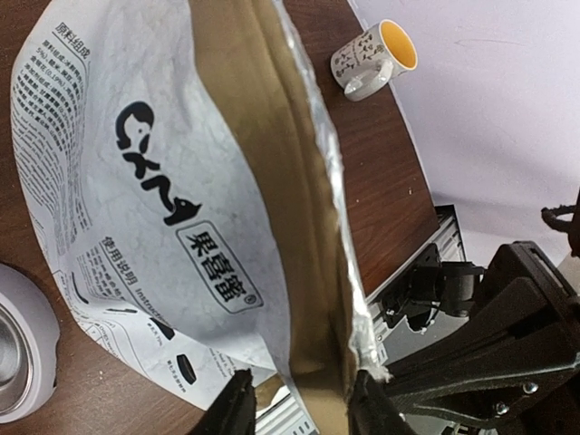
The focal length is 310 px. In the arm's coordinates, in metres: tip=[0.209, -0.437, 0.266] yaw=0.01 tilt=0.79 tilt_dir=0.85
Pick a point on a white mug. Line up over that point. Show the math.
White mug: at (381, 53)
Going straight down, the gripper lands at: (291, 379)
Gap right in the image ≈ 0.226 m
Gap up in the image ≈ 0.331 m
Image right, in the arm's axes = (cos(yaw), sin(yaw)) = (cos(0.01), sin(0.01)) = (1.000, 0.010)
Image up, in the arm's axes = (-sin(yaw), cos(yaw)) = (-0.010, 1.000)
Move = gap right · image right + gap up · image up = 0.226 · (1.000, 0.010) + 0.331 · (-0.010, 1.000) = (0.223, 0.333) m
Target = tip + move = (0.209, -0.437) + (0.223, 0.333) = (0.432, -0.104) m
Distance to move = √(0.223² + 0.333²) = 0.401 m
Lined up before the move (within 0.02 m)? 0.401 ≥ 0.02, so no
